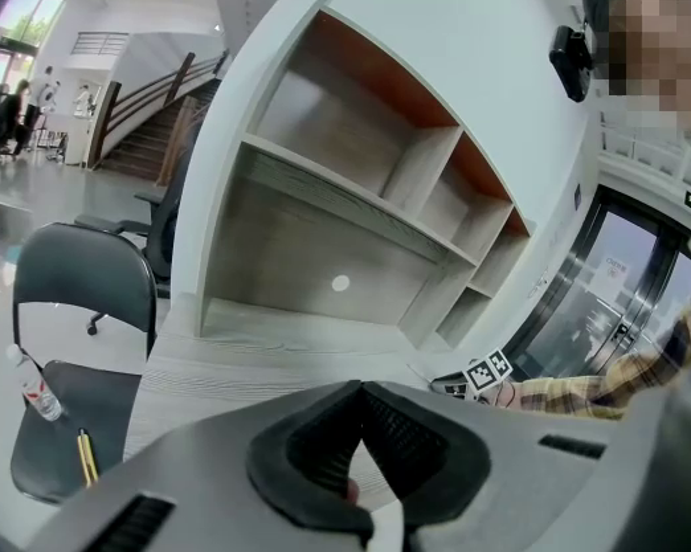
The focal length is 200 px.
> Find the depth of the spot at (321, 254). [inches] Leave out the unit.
18.8
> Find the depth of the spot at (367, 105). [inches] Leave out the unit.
13.3
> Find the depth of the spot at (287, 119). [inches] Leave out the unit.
12.3
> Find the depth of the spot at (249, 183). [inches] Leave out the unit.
13.7
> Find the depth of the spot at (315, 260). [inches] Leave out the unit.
18.9
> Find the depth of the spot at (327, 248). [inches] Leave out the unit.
18.7
